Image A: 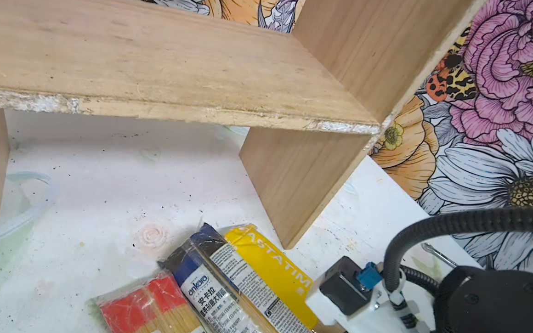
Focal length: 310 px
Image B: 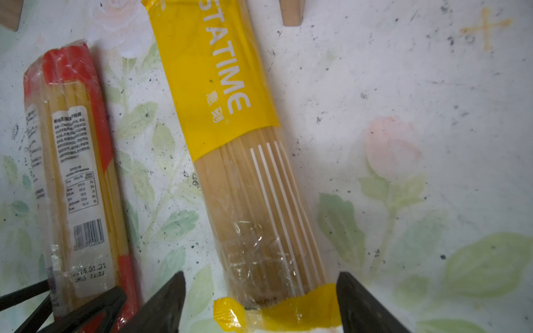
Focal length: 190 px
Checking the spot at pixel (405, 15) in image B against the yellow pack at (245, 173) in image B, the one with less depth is the yellow pack at (245, 173) in image B.
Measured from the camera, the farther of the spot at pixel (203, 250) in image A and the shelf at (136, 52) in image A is the spot at pixel (203, 250) in image A.
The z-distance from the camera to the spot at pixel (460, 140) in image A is 728 millimeters.
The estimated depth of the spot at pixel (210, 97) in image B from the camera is 136 millimeters.
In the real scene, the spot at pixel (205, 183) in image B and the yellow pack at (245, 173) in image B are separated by 35 millimeters, point to point.
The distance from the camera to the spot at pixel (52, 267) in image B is 159 millimeters.
